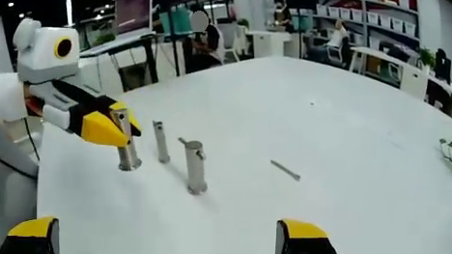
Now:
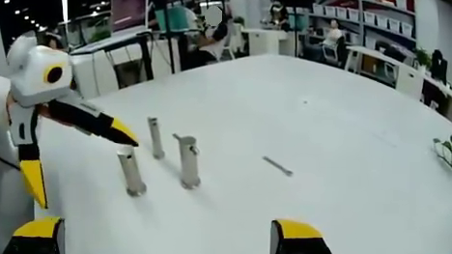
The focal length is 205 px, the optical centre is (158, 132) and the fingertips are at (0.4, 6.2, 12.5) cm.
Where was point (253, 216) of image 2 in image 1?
[259, 221]
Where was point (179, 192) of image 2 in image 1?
[185, 197]
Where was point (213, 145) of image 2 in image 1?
[219, 149]
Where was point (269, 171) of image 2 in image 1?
[276, 175]
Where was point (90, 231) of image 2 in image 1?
[92, 234]
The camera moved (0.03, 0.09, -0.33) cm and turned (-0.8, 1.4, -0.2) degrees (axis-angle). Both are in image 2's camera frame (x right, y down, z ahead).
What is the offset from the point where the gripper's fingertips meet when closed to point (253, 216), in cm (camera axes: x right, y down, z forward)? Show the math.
Match in image 1: (259, 221)
Lens distortion: too large to triangulate
Depth ≈ 19.2 cm
Right of the camera ≈ 10.3 cm
Down from the camera ≈ 9.2 cm
From the fingertips = (right, down, depth) - fingertips = (10.3, 9.2, 19.2) - (0.4, 6.2, 12.5) = (9.9, 3.0, 6.7) cm
Between the fingers? no
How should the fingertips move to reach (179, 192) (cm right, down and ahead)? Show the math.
Match in image 1: (185, 197)
Lens distortion: small
With the camera's turn undone = (185, 197) rotated by (0.8, -1.4, 0.2) degrees = (180, 194)
Parallax in y = 194 - 192 = 2 px, too small to triangulate
Depth ≈ 24.6 cm
Right of the camera ≈ 2.6 cm
Down from the camera ≈ 7.5 cm
From the fingertips = (right, down, depth) - fingertips = (2.6, 7.5, 24.6) - (0.4, 6.2, 12.5) = (2.2, 1.3, 12.1) cm
Between the fingers? no
